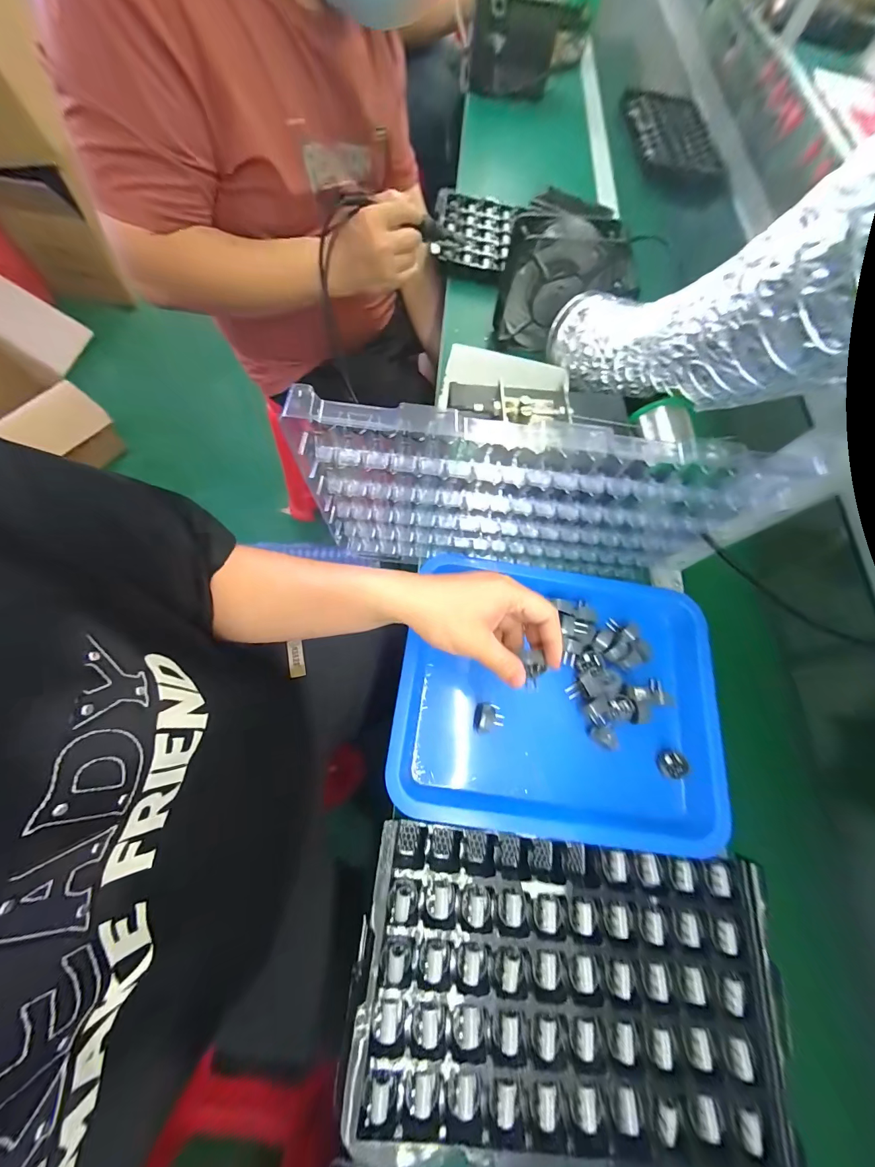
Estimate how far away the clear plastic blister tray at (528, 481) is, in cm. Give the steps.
Opposite edges: (285, 431), (838, 488)
Real size ≈ 50.3 cm
Size in pixels = √((838 - 285)² + (488 - 431)²) = 556 px
Focal length ≈ 370 px
Distance from the camera = focal length × real size / size in pixels = 370 × 50.3 / 556 = 33.5 cm
